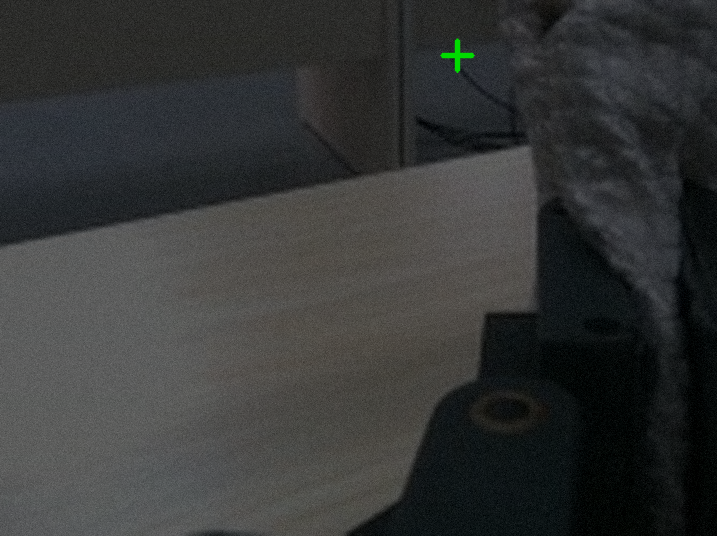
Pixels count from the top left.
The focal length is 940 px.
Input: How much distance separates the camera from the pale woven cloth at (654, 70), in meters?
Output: 0.095 metres
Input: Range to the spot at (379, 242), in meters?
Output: 0.490 metres
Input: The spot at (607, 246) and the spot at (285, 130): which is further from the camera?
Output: The spot at (285, 130)
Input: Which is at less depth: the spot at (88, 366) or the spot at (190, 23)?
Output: The spot at (88, 366)
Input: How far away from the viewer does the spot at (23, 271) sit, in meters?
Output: 0.481 metres
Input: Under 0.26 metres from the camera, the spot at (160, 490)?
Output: No
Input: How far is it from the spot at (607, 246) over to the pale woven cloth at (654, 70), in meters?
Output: 0.021 metres
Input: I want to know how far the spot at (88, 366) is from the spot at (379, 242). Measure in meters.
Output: 0.151 metres
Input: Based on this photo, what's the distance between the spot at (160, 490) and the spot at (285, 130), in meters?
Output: 2.050 metres
